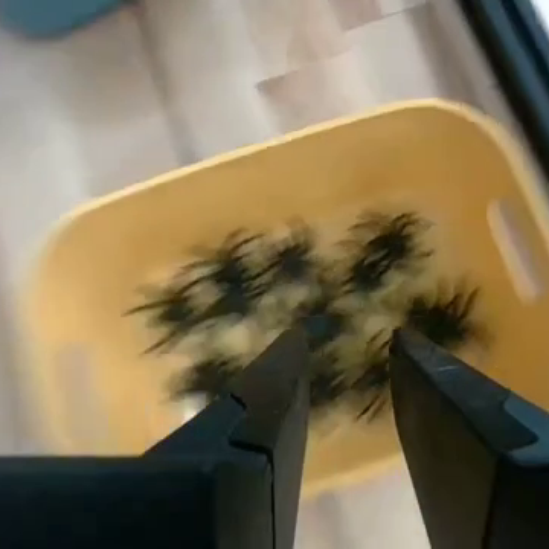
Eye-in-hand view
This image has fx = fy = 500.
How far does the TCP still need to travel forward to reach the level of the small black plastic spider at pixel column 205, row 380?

The small black plastic spider at pixel column 205, row 380: 6.9 cm.

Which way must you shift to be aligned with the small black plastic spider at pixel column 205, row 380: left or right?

Going by the photo, left.

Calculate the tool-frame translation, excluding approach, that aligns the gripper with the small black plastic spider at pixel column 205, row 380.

To center the small black plastic spider at pixel column 205, row 380 on the tool axis, the gripper moves 5.2 cm left and 4.9 cm down.

